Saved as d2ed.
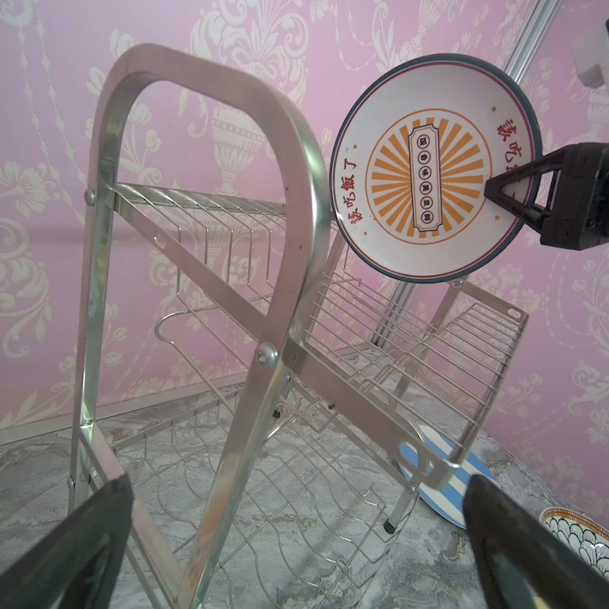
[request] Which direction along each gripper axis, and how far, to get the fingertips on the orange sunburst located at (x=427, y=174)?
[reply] right: 13.3 centimeters, up: 3.8 centimeters, forward: 30.5 centimeters
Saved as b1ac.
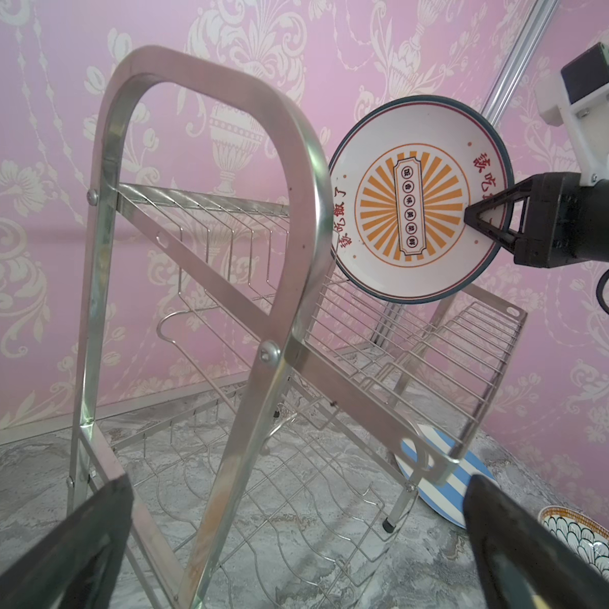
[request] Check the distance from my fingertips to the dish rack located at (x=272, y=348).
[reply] about 5.6 centimeters
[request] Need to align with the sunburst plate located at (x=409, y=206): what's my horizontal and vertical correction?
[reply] right: 12.4 centimeters, up: 0.3 centimeters
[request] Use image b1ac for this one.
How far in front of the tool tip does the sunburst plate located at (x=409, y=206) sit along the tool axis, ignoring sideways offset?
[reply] about 31.9 centimeters
